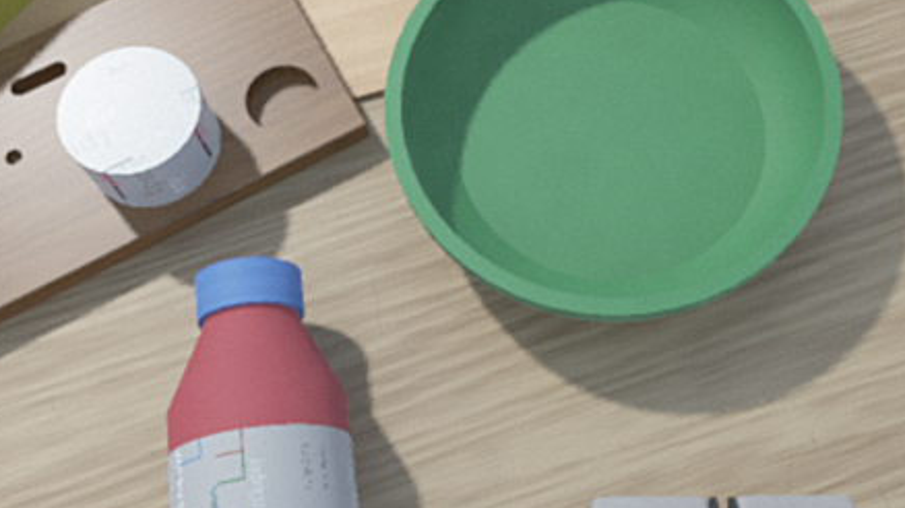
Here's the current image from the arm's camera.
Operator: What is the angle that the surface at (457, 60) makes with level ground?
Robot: Around 42°.
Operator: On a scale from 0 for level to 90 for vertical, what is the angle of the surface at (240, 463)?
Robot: Around 1°.
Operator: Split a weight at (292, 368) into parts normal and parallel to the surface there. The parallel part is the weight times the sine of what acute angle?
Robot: Around 43°.
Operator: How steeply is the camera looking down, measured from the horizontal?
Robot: Around 69°.
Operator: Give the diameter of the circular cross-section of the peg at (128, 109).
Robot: Around 4cm.
